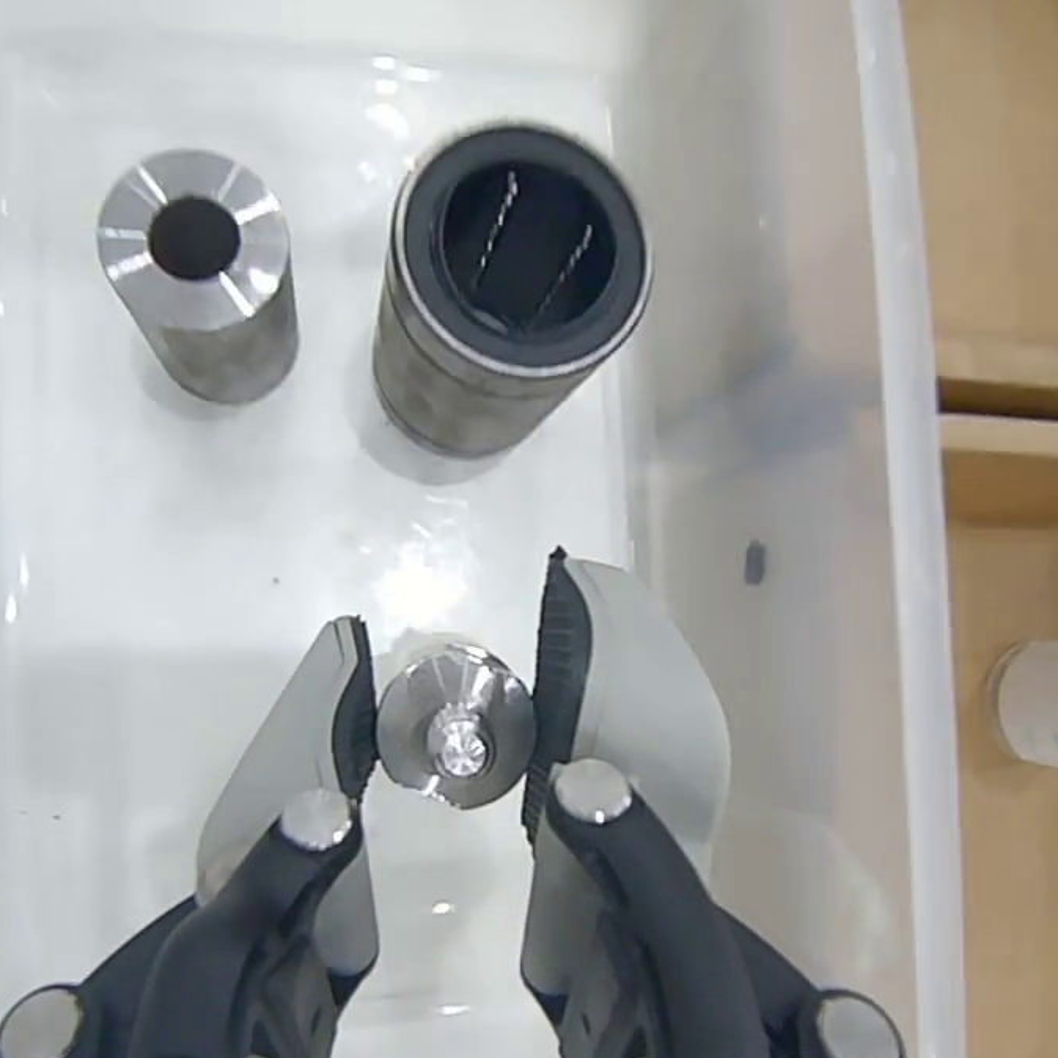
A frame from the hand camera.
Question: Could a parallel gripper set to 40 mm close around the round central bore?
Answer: yep

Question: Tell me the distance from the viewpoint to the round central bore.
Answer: 155 mm from the camera.

